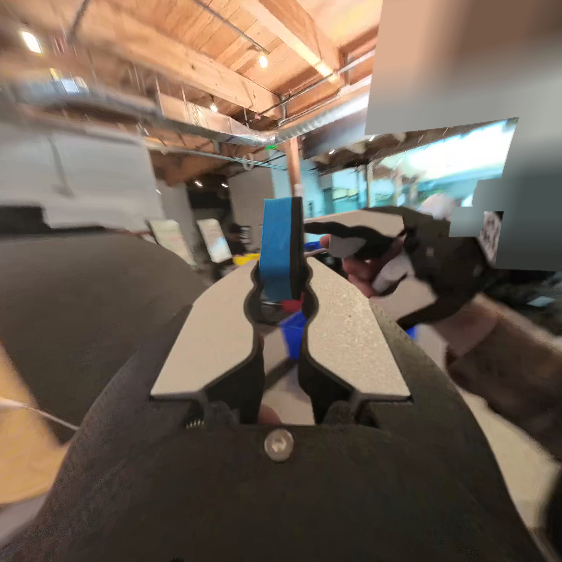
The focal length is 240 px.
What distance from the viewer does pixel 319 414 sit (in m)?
0.422

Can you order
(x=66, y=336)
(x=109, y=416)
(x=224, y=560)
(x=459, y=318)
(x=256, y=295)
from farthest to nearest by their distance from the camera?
(x=66, y=336), (x=459, y=318), (x=256, y=295), (x=109, y=416), (x=224, y=560)

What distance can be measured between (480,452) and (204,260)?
12.227ft

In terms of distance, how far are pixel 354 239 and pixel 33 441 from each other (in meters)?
0.350

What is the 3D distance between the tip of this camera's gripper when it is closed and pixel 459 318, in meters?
0.236

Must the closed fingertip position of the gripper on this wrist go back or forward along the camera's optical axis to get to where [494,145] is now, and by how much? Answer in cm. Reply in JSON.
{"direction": "forward", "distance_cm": 464.4}

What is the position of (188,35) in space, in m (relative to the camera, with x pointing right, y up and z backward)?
(-1.085, 2.883, -2.769)

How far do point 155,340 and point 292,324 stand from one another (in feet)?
1.976

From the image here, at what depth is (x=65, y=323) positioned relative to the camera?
296 mm

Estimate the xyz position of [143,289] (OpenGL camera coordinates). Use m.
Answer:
(-0.232, -0.014, -0.398)

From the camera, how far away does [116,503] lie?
0.136 feet

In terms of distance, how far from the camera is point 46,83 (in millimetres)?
2258

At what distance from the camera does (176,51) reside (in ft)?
9.167

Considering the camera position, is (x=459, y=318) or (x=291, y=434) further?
(x=459, y=318)

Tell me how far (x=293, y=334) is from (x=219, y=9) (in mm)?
3654

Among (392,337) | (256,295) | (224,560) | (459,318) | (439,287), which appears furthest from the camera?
(459,318)

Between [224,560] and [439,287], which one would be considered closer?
[224,560]

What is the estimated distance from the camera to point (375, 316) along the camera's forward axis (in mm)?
87

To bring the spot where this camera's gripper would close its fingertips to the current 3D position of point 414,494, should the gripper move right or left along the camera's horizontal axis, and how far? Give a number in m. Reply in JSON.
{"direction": "right", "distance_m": 0.023}

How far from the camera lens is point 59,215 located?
3391 mm

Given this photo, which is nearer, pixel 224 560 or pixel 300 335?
pixel 224 560

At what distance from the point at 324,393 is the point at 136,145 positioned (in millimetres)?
5410

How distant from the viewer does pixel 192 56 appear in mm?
2946

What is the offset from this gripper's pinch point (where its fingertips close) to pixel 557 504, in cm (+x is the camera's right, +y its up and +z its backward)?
(31.4, -26.5, -12.6)

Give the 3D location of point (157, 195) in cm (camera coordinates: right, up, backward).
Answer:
(-233.7, 161.2, -445.6)

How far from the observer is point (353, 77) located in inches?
143.06

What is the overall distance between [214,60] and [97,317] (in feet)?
13.924
